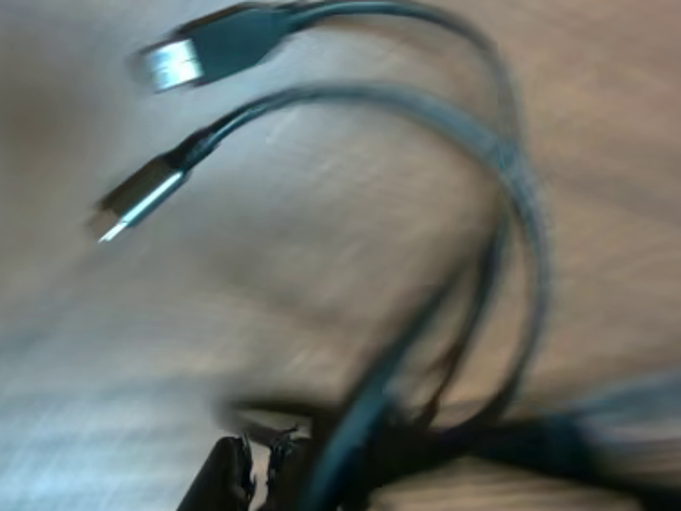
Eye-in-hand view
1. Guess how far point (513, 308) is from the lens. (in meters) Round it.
It's 0.23 meters away.
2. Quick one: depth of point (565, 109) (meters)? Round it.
Roughly 0.23 meters from the viewpoint.
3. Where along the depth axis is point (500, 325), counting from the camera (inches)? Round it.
9 inches.
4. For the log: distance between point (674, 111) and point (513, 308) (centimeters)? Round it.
roughly 10 centimeters
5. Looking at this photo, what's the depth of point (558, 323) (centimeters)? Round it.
Around 24 centimeters.
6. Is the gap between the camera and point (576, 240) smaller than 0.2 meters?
No
